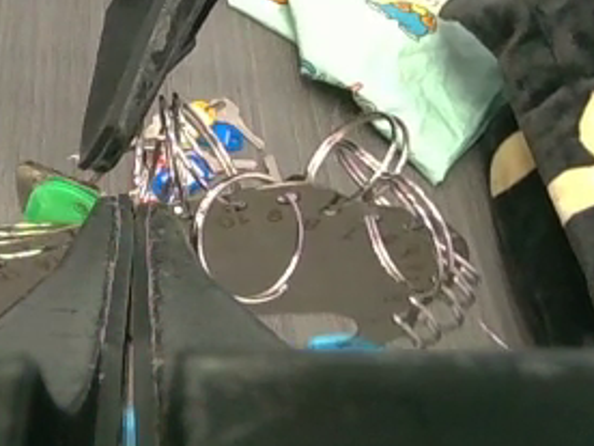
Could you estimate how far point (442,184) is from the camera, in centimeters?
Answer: 65.3 centimeters
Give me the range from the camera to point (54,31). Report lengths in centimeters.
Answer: 60.8 centimeters
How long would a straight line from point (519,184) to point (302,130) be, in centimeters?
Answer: 15.3 centimeters
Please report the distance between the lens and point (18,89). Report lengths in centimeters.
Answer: 56.6 centimeters
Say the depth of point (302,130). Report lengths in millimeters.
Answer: 637 millimeters
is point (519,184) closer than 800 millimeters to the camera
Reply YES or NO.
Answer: YES
